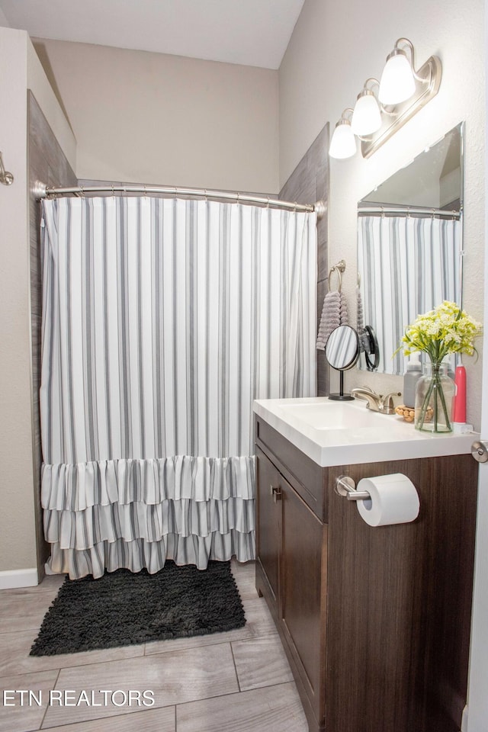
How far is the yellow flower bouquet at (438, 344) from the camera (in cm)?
104.0
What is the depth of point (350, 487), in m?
0.92
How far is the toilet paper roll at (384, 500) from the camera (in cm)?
85.8
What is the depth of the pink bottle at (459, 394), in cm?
105.7
